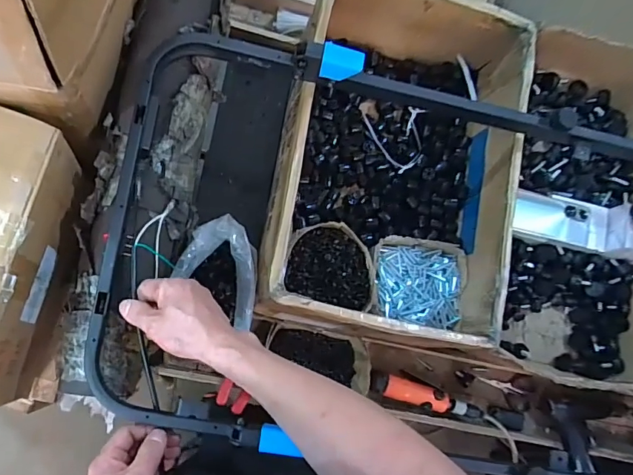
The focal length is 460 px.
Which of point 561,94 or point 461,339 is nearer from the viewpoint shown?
point 461,339

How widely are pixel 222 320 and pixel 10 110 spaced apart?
0.33m

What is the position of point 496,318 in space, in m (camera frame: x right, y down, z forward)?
(0.248, 0.121, 0.696)

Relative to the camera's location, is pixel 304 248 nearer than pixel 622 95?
Yes

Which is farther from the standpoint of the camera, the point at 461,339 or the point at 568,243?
the point at 568,243

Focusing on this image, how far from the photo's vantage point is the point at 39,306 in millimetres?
565

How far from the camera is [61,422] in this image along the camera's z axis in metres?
1.20

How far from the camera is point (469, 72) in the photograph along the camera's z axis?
0.92 metres

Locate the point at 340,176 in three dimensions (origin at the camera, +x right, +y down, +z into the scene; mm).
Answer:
(36, -104, 861)

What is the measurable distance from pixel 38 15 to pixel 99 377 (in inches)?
14.59

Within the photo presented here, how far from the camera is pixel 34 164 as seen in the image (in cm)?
47.7

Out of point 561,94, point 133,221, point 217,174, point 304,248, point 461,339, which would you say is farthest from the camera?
point 561,94

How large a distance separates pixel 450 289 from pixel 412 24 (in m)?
0.45

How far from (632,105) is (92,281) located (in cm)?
108.0

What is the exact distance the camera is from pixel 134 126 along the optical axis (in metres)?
0.56

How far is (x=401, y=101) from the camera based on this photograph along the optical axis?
0.92 m

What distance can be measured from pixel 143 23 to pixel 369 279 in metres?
0.49

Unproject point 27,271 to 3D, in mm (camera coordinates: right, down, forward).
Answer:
(-342, 39, 500)

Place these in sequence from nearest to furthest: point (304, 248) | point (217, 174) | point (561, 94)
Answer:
point (304, 248) → point (217, 174) → point (561, 94)

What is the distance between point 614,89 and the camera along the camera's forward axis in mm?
1043

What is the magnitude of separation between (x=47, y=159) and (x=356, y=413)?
42.3 cm

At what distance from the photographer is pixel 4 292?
0.44m

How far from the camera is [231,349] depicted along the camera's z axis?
1.481 feet
